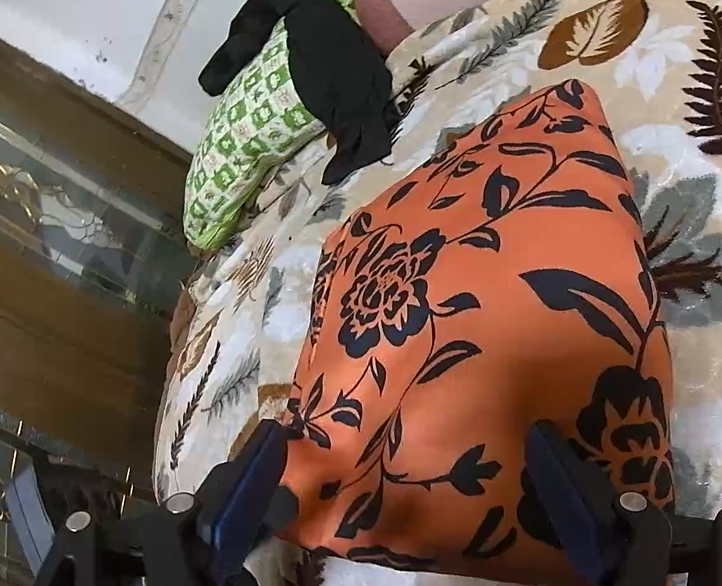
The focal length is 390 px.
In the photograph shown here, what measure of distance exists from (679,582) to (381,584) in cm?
16.2

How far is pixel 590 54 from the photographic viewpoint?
264 millimetres

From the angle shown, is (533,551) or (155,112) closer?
(533,551)

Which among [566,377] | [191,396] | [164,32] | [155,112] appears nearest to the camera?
[566,377]

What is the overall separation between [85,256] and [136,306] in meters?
0.23

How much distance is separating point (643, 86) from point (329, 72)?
1.388 feet

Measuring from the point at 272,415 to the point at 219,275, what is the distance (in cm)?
44.9

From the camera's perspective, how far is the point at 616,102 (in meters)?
0.22

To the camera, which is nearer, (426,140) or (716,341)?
(716,341)

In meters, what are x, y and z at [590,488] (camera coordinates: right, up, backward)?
(0.051, -0.045, -0.069)

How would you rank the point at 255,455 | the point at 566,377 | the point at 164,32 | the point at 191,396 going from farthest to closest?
the point at 164,32 → the point at 191,396 → the point at 566,377 → the point at 255,455

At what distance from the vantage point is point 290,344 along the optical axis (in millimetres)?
355

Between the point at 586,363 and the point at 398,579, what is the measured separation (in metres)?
0.16

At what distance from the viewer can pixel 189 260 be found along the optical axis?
120.1 cm

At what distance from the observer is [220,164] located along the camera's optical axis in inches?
25.01

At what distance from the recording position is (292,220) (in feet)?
1.90

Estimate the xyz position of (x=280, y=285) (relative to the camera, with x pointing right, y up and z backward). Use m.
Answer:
(-0.084, 0.008, -0.396)

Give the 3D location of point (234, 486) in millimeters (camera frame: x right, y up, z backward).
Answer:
(-30, -44, -79)

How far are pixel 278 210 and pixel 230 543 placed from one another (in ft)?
1.93

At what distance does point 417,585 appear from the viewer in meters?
0.16

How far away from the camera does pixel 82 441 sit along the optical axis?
2.682 ft

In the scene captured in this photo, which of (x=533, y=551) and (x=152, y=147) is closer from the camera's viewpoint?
(x=533, y=551)

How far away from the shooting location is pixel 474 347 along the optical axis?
13.6 centimetres
